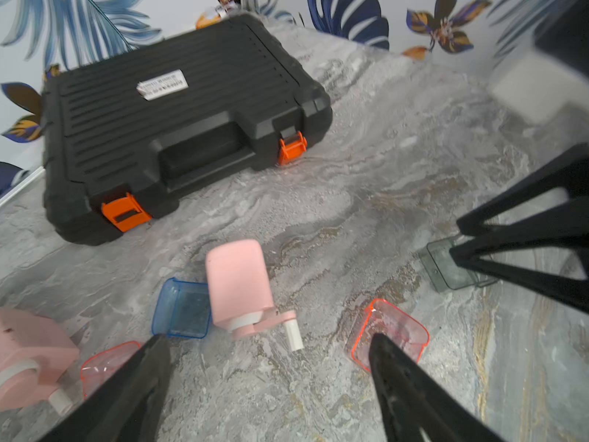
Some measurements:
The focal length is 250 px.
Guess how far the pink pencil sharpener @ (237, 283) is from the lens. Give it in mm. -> 211 mm
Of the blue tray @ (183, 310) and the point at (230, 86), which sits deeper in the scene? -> The point at (230, 86)
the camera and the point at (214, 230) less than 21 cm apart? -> No
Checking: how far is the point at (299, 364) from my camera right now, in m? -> 0.258 m
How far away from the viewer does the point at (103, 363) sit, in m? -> 0.243 m
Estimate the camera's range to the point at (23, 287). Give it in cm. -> 27.3 cm
